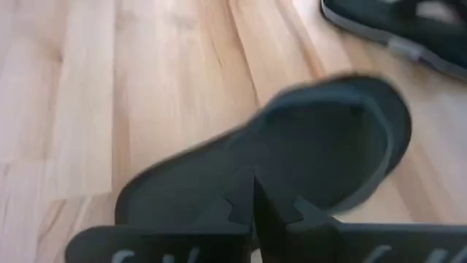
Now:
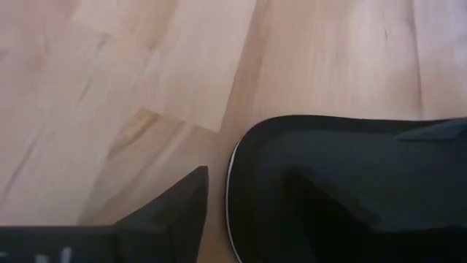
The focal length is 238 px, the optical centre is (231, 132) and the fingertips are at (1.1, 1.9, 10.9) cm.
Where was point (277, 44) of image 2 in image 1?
[137, 111]
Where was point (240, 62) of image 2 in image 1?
[112, 136]
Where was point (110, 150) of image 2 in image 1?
[38, 238]
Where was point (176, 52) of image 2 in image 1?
[63, 153]
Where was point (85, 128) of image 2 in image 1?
[15, 234]
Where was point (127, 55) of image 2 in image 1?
[28, 171]
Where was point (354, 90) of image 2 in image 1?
[204, 115]
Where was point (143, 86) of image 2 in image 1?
[47, 186]
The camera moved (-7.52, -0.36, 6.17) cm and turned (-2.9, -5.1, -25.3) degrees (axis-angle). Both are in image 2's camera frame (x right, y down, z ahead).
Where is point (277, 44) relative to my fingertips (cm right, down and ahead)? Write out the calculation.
Match in image 1: (137, 111)
Lens distortion: small
Corrected for the turn = (137, 111) rotated by (2.9, 5.1, 25.3) degrees = (179, 67)
Shift in x = 179 - 277 = -98 px
Pixels from centre = 179 - 231 = -52 px
Depth = (focal length × move right - pixels from centre × move ahead) / shift = (238 × (-7.52) - (-52) × 6.17) / (-98) = (-1789.76 - (-320.84)) / (-98) = -1468.92 / (-98) = 15.0 cm
Right of the camera = (x - centre x) × depth / focal length = (277 - 231) × 15.0 / 238 = 2.9 cm
Down from the camera = (y - centre y) × depth / focal length = (44 - 132) × 15.0 / 238 = -5.5 cm
Offset = (right, down, depth) - fingertips = (2.9, -5.5, 15.0) - (1.1, 1.9, 10.9) = (1.8, -7.4, 4.1) cm
Between the fingers? no
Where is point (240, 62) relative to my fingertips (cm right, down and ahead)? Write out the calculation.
Match in image 1: (112, 136)
Lens distortion: small
Corrected for the turn = (112, 136) rotated by (2.9, 5.1, 25.3) degrees = (148, 79)
Shift in x = 148 - 240 = -92 px
Pixels from centre = 148 - 231 = -83 px
Depth = (focal length × move right - pixels from centre × move ahead) / shift = (238 × (-7.52) - (-83) × 6.17) / (-92) = (-1789.76 - (-512.11)) / (-92) = -1277.65 / (-92) = 13.9 cm
Right of the camera = (x - centre x) × depth / focal length = (240 - 231) × 13.9 / 238 = 0.5 cm
Down from the camera = (y - centre y) × depth / focal length = (62 - 132) × 13.9 / 238 = -4.1 cm
Offset = (right, down, depth) - fingertips = (0.5, -4.1, 13.9) - (1.1, 1.9, 10.9) = (-0.6, -6.0, 3.0) cm
Between the fingers? no
